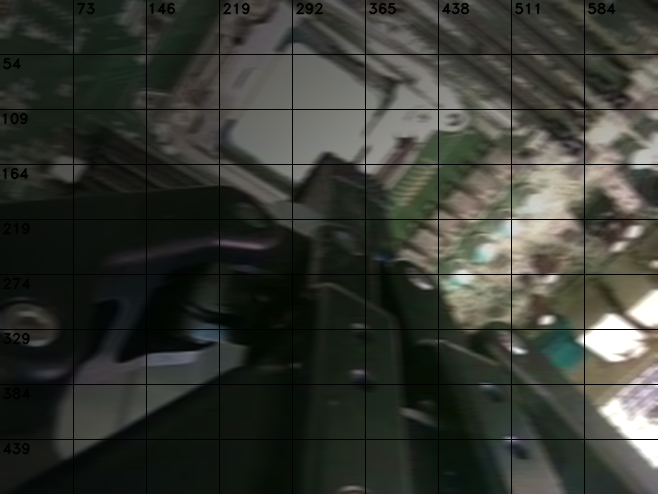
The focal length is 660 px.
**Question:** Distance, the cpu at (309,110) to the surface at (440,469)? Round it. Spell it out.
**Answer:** Sixteen centimetres

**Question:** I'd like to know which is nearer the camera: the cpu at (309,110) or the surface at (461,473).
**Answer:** The surface at (461,473)

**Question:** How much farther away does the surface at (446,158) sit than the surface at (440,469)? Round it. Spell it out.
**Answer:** Sixteen centimetres

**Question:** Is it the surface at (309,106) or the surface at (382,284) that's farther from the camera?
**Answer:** The surface at (309,106)

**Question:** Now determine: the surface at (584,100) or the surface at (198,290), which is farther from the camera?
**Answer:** The surface at (584,100)

